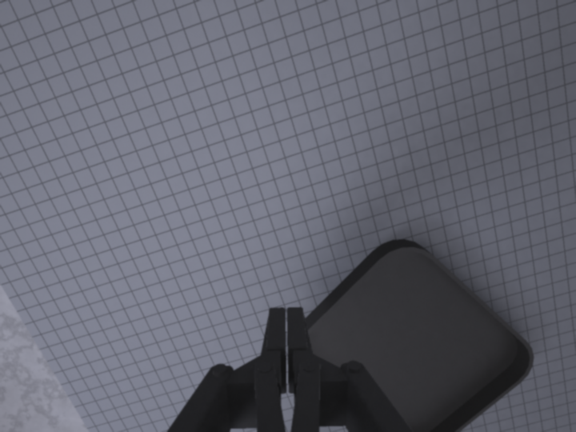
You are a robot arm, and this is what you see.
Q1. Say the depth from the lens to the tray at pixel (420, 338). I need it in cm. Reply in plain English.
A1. Roughly 19.6 centimetres from the viewpoint.

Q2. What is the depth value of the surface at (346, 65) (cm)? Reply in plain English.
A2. Roughly 16.0 centimetres from the viewpoint.

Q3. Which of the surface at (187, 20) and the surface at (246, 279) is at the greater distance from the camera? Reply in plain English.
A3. Looks like the surface at (246, 279).

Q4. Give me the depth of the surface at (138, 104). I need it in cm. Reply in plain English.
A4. 16.3 centimetres from the camera.

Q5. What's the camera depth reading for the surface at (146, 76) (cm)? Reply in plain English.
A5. About 16.0 centimetres.

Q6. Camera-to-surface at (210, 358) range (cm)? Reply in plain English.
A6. About 20.1 centimetres.

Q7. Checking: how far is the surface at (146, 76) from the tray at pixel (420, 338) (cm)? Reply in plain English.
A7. Looks like 21.1 centimetres.

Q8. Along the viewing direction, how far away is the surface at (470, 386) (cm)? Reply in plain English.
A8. Looks like 20.5 centimetres.

